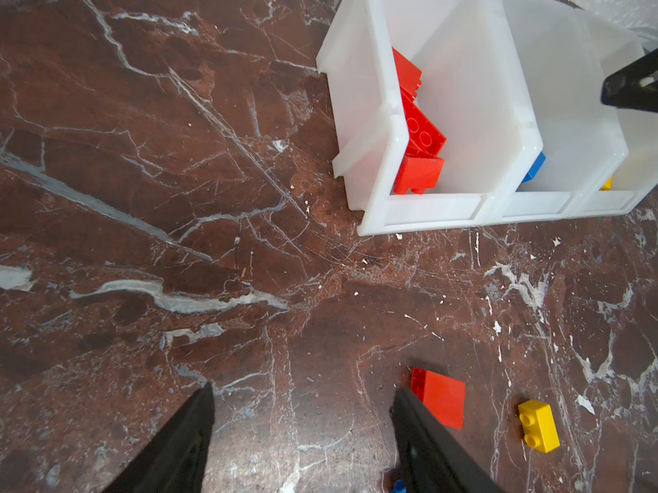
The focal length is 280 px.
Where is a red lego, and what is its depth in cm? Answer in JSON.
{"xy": [418, 173], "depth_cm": 18.5}
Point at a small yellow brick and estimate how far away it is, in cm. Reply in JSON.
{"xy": [536, 417], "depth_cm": 23.7}
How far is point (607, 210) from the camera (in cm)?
30.6
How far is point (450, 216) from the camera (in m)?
0.219
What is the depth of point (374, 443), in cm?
19.9
